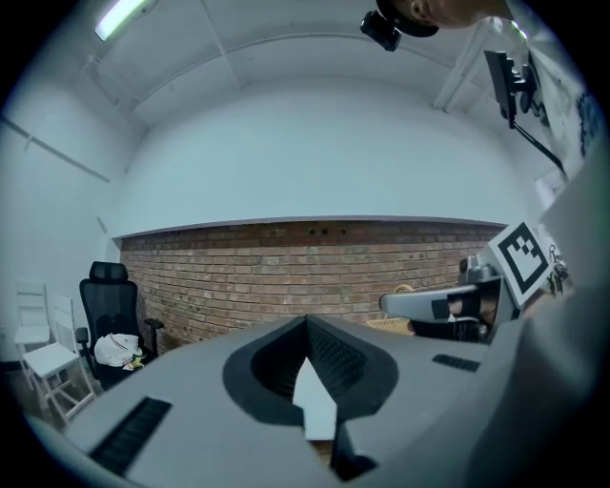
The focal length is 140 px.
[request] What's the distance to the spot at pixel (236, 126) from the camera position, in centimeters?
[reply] The depth is 91.2 cm.
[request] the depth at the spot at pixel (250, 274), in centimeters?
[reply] Roughly 86.5 cm from the viewpoint.
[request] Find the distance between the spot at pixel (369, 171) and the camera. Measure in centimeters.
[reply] Looks like 77.5 cm.
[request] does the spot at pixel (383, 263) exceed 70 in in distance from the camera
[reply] no
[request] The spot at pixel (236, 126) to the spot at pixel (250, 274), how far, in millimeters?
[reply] It comes to 1174 mm.
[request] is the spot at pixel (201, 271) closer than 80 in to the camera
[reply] yes
